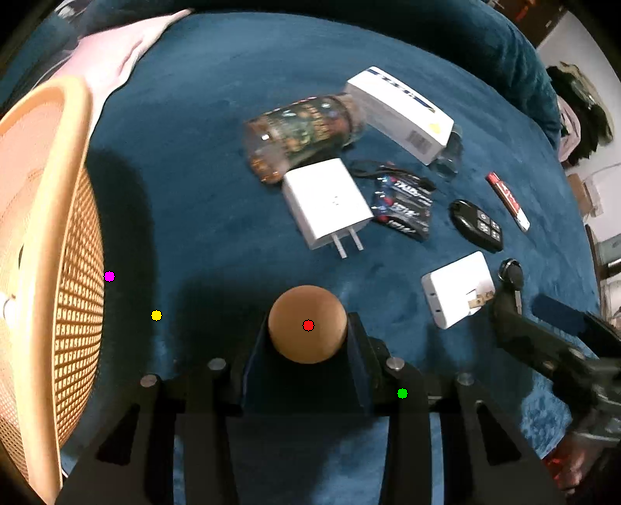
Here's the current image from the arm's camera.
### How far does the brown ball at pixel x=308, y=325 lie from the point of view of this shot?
0.108 m

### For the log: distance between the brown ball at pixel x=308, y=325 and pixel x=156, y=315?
0.090 m

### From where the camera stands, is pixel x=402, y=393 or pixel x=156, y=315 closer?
pixel x=402, y=393

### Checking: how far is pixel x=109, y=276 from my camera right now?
0.116 m

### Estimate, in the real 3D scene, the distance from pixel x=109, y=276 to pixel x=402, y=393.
0.173 m

